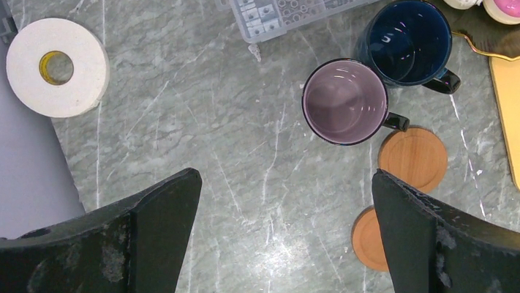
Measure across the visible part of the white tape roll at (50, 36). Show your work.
Real size: about 12.1 cm
Edge pixels: (58, 18), (58, 117)
Size in the image = 117 - 18 = 99 px
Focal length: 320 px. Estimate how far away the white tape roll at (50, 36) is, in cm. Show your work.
Distance = focal length * real size / size in the image = 320 * 12.1 / 99 = 39.1 cm
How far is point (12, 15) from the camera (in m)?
0.39
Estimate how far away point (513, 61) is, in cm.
40.8
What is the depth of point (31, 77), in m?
0.39
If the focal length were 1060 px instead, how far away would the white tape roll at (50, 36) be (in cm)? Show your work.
Distance = focal length * real size / size in the image = 1060 * 12.1 / 99 = 129.6 cm
